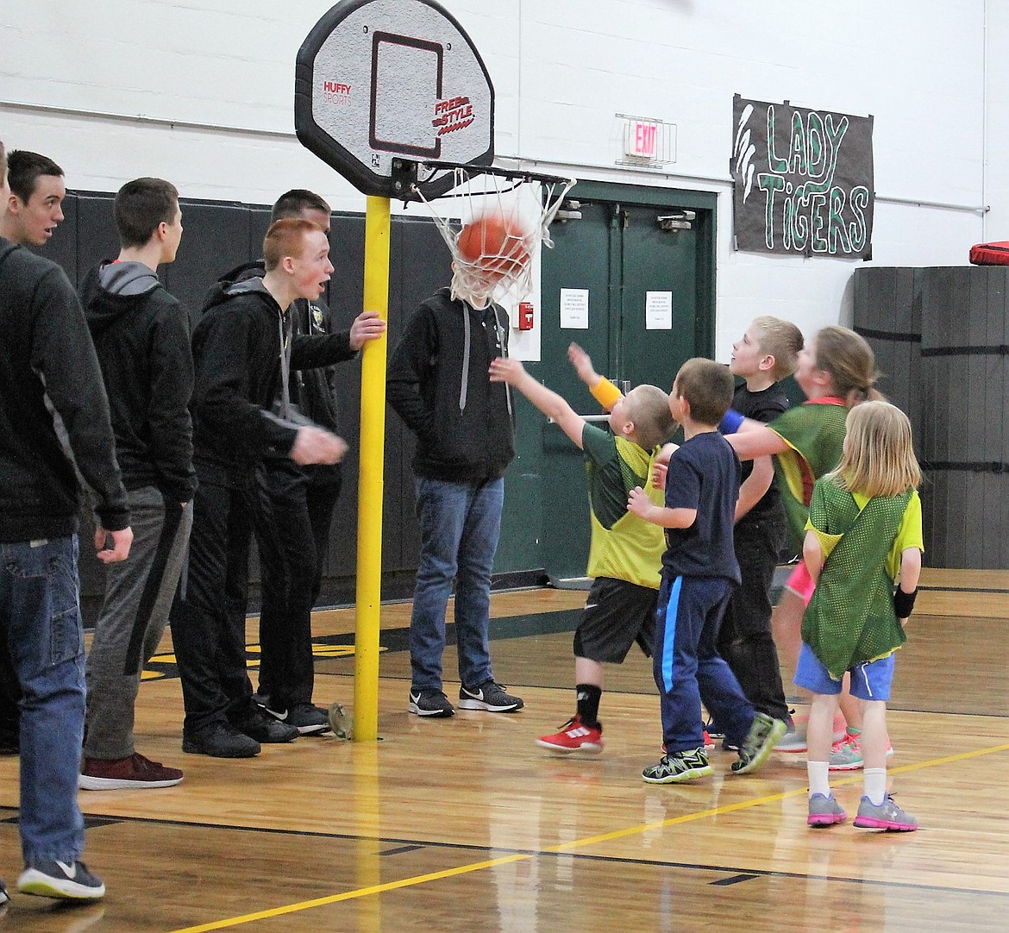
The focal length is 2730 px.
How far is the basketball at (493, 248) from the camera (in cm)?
1012.4
